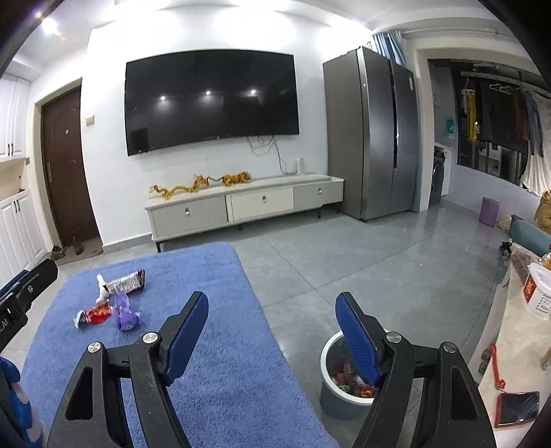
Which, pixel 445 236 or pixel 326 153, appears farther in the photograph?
pixel 326 153

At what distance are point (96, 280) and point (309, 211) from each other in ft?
6.64

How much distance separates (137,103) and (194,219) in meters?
1.11

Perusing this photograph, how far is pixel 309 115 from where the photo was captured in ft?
6.23

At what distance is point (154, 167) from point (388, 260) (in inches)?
77.35

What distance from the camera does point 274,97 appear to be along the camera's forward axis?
1622 mm

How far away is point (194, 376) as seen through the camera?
0.24 m

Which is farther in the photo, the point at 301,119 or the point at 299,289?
the point at 301,119

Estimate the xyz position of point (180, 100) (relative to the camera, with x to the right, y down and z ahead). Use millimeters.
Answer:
(-742, -1132, 1327)

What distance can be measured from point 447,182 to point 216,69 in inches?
144.61

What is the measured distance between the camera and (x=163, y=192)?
1526 millimetres

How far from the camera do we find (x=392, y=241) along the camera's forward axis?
1563mm

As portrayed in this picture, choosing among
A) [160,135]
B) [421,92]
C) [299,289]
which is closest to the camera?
[299,289]

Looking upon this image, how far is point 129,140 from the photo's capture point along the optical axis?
1.28 metres

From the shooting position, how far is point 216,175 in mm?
1770

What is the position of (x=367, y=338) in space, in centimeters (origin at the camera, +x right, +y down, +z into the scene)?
(3.9, 4.0, 7.4)

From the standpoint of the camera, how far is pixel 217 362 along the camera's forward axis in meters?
0.26
